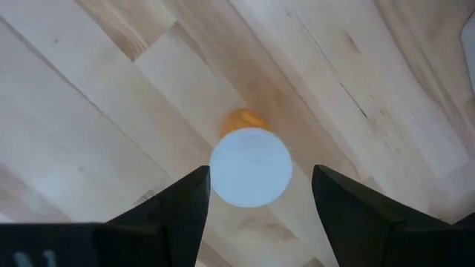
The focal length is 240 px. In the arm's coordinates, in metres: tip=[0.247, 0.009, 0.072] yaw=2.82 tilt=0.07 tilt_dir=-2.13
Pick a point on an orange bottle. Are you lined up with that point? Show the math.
Orange bottle: at (251, 165)
Spot straight below the gripper: (261, 168)
Gap right in the image ≈ -0.004 m
Gap up in the image ≈ 0.001 m
Image right, in the arm's axes = (cos(yaw), sin(yaw)) = (cos(2.82), sin(2.82)) = (-0.949, 0.316)
Image up, in the arm's axes = (-sin(yaw), cos(yaw)) = (-0.316, -0.949)
Move = gap right × image right + gap up × image up = -0.004 × (-0.949, 0.316) + 0.001 × (-0.316, -0.949) = (0.003, -0.002) m
Target = tip + move = (0.247, 0.009) + (0.003, -0.002) = (0.250, 0.007) m
Distance to move = √(0.003² + (-0.002)²) = 0.004 m
Lined up (within 0.02 m)? 0.004 < 0.02, so yes
